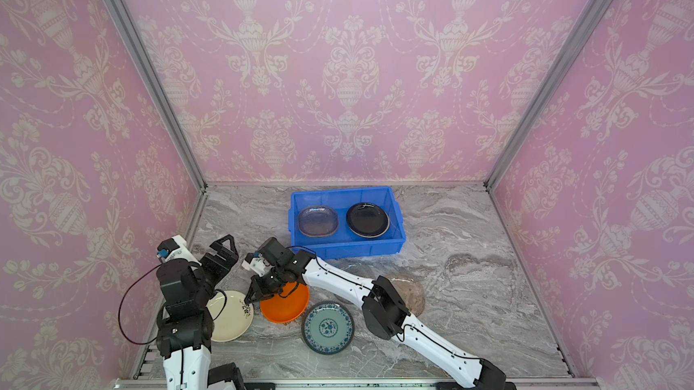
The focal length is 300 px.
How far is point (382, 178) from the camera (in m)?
1.259
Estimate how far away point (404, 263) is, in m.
1.005
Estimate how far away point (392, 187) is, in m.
1.233
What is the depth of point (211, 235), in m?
1.087
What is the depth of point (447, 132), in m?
1.085
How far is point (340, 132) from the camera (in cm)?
108.2
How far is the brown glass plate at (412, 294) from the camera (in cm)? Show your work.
Endpoints: (403, 278), (422, 310)
Physical size ≈ 11.1 cm
Size in pixels = √((422 − 403)² + (310 − 278)²) = 37 px
Depth = focal length × physical size ÷ size in pixels = 300 × 11.1 ÷ 37 = 90.0 cm
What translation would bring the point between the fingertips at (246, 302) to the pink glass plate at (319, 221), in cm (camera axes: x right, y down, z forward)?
21.5, -24.0, 17.9
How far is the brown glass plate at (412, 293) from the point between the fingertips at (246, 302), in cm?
50.9
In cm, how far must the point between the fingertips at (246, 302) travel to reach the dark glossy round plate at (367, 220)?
48.5
